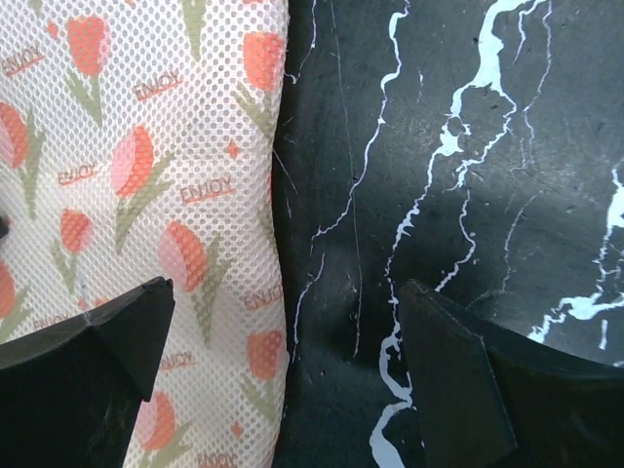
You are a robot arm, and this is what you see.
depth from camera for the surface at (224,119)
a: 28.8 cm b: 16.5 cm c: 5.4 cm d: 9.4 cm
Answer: b
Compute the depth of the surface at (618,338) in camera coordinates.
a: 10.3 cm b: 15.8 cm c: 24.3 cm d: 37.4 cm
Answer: b
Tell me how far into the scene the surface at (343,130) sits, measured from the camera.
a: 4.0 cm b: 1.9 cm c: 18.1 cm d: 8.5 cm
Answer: c
